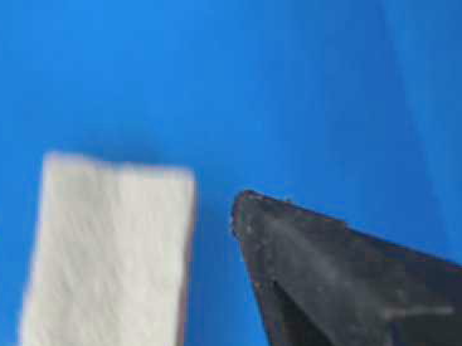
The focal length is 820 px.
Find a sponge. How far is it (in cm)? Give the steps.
Position in the image: (103, 301)
Endpoints: (24, 300), (183, 318)
Span in the image = √((183 - 24)² + (318 - 300)²) = 160 px
True span ≈ 5.5 cm
Depth = focal length × true span / span in the image = 820 × 5.5 / 160 = 28.2 cm
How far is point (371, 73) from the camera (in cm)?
33.3
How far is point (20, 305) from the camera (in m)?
0.304
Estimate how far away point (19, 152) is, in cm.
32.3
